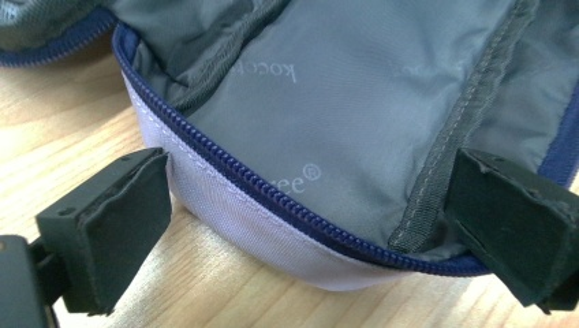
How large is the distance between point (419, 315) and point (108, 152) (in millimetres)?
127

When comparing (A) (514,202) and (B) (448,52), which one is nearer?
(A) (514,202)

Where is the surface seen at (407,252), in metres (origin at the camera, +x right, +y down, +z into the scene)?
(0.037, 0.027, 0.092)

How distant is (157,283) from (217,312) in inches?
0.87

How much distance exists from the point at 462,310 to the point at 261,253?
0.256ft

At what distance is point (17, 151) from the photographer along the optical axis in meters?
0.106

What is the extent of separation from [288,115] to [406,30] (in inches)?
2.68

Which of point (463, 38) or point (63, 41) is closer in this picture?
point (63, 41)

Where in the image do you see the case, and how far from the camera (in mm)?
(328, 116), 113 mm

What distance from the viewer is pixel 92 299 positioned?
6.0cm

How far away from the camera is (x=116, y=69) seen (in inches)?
4.74

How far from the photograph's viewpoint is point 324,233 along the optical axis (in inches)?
2.37

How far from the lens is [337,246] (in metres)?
0.062

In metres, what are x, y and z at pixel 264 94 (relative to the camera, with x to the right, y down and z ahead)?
(-0.010, -0.027, 0.115)

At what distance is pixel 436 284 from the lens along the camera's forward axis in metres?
0.107

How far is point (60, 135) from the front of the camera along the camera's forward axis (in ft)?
0.359

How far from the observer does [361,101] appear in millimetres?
116

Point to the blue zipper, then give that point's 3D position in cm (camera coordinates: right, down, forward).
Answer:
(272, 192), at (-0.4, 0.6, 6.2)
